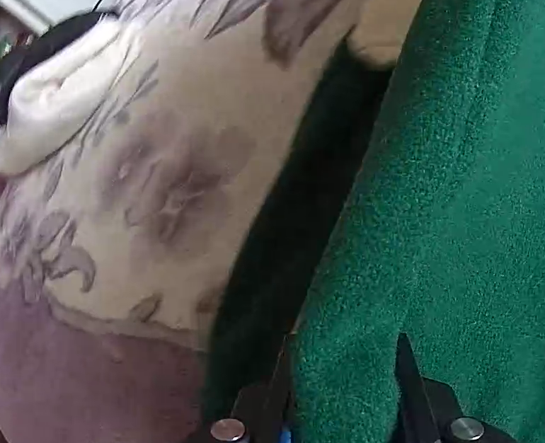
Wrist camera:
1. Not the pixel distance, the real one: how far is the point at (35, 328) from the point at (521, 416) (centimetres)? Tell me briefly.
Close to 58.0 cm.
2. Check: the point at (107, 89) nearer than 130 cm to camera?
yes
3. Which of the point at (182, 250) or the bed near (142, 149) is the shorter distance from the camera? Tell me briefly.
Going with the point at (182, 250).
